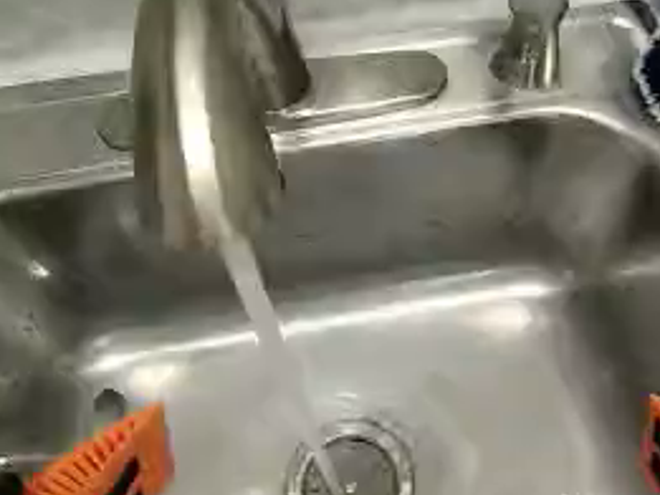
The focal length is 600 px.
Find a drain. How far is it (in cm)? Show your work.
Position in the image: (372, 465)
Endpoints: (289, 487), (413, 487)
Span in the image = 413 - 289 = 124 px
Real span ≈ 11.1 cm
Depth = focal length × real span / span in the image = 600 × 11.1 / 124 = 53.7 cm
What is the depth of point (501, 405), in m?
0.559
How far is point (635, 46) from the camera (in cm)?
47.4
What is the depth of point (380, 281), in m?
0.574
